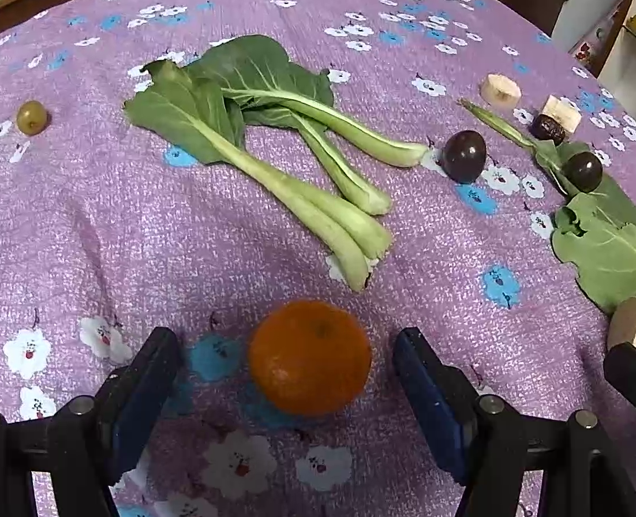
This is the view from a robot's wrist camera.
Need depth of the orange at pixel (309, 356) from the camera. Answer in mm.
93 millimeters.
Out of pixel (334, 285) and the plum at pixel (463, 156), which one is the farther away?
The plum at pixel (463, 156).
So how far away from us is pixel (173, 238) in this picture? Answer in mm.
140 millimeters.
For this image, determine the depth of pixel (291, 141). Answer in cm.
17.7 centimeters.
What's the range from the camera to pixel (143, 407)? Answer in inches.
3.2 inches.
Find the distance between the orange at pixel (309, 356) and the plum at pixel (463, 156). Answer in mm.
130 millimeters.
